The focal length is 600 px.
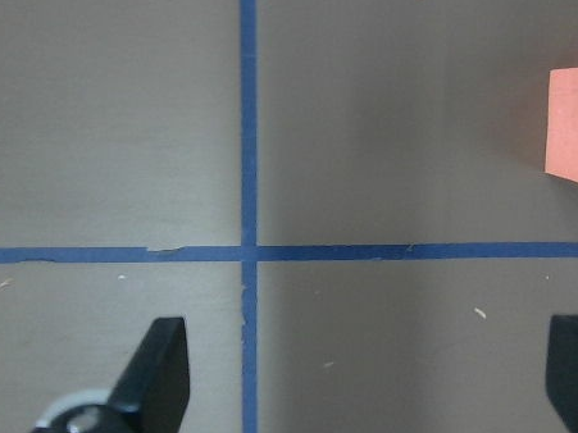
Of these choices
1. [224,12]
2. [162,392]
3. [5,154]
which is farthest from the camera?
[5,154]

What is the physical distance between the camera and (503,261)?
1.234ft

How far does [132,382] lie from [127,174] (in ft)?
0.892

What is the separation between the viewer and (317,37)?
35.3 centimetres

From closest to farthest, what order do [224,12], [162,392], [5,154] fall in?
[162,392] → [224,12] → [5,154]

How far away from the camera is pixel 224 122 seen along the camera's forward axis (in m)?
0.366

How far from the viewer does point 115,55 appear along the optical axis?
1.182 feet

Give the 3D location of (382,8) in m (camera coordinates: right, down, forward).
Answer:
(0.055, -0.124, 0.348)

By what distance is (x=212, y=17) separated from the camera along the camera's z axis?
35.3 cm

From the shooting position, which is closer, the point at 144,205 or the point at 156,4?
the point at 156,4

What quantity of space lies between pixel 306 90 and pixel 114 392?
27.1 centimetres

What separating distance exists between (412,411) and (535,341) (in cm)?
9.3

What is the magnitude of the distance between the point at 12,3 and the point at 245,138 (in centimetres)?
15.8

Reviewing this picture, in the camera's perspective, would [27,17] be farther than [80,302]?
No

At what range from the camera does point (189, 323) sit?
39.3 cm

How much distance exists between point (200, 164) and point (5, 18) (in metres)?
0.142

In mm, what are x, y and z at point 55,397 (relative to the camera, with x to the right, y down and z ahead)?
(-152, 118, 407)

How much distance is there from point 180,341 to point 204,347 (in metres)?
0.262

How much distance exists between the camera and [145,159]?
0.372 m

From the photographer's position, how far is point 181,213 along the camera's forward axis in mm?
378

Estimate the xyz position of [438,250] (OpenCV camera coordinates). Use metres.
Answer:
(0.095, 0.021, 0.376)

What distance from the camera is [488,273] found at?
1.240ft
